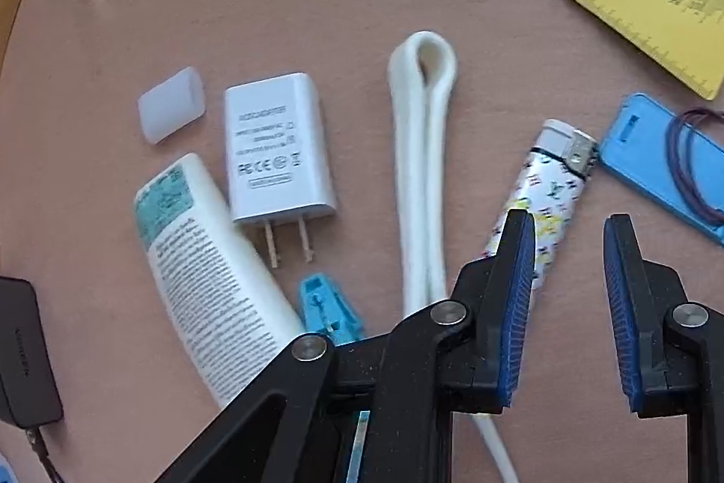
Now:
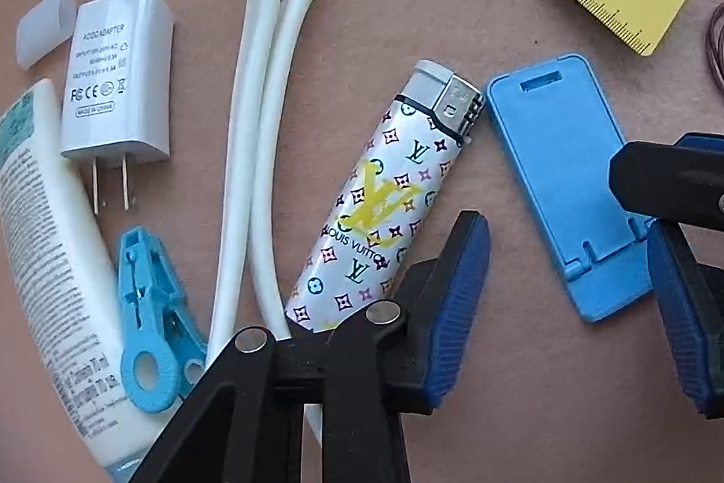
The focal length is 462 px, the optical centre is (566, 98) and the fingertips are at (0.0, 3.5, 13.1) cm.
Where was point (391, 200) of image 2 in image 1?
[538, 228]
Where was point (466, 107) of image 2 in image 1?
[587, 154]
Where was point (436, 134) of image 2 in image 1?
[567, 176]
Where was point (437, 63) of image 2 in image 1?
[560, 120]
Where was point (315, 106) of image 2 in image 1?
[460, 163]
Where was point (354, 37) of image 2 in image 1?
[482, 105]
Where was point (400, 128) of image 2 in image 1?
[540, 173]
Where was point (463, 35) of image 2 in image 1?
[571, 95]
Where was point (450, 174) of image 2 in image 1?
[578, 204]
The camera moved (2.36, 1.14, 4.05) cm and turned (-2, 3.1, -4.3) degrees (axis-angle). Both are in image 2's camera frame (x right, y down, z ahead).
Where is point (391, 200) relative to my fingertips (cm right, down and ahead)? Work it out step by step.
Same point in image 1: (538, 228)
Lens distortion: too large to triangulate
Depth ≈ 10.8 cm
Right of the camera ≈ -4.4 cm
Down from the camera ≈ 2.6 cm
Offset = (right, down, depth) − fingertips = (-4.4, 2.6, 10.8) − (0.0, 3.5, 13.1) = (-4.4, -0.9, -2.3) cm
Would closing now pinch that exact spot? maybe
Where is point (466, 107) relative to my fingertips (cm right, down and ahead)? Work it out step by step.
Same point in image 1: (587, 154)
Lens distortion: small
Corrected for the turn = (587, 154) rotated by (2, -3.1, 4.3) degrees = (558, 138)
Shift in x = 558 − 466 = 92 px
Pixels from centre = 558 − 566 = -8 px
Depth = (focal length × move right − pixels from centre × move ahead) / shift = (462 × 2.36 − (-8) × 4.05) / 92 = (1090.32 − (-32.4)) / 92 = 1122.72 / 92 = 12.2 cm
Right of the camera = (x − centre x) × depth / focal length = (466 − 566) × 12.2 / 462 = -2.6 cm
Down from the camera = (y − centre y) × depth / focal length = (107 − 98) × 12.2 / 462 = 0.2 cm
Offset = (right, down, depth) − fingertips = (-2.6, 0.2, 12.2) − (0.0, 3.5, 13.1) = (-2.6, -3.3, -0.9) cm
Would closing now pinch that exact spot? no
